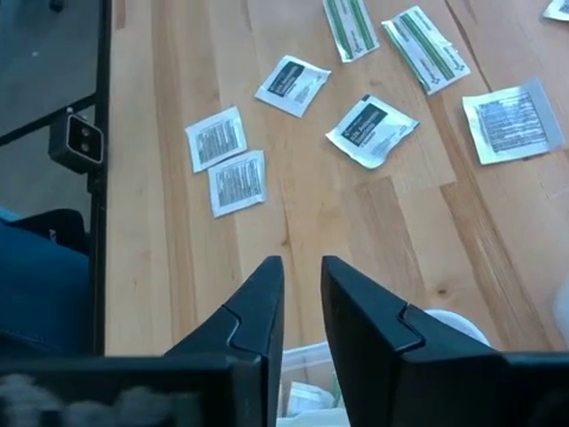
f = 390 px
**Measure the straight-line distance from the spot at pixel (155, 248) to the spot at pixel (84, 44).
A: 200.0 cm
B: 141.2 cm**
A: 200.0 cm

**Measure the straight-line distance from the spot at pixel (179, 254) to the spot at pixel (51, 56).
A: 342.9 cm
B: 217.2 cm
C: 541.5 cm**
B: 217.2 cm

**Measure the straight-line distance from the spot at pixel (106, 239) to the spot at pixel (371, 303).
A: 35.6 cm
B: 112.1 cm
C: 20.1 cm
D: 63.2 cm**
A: 35.6 cm

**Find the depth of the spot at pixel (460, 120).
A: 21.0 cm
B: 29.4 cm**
B: 29.4 cm

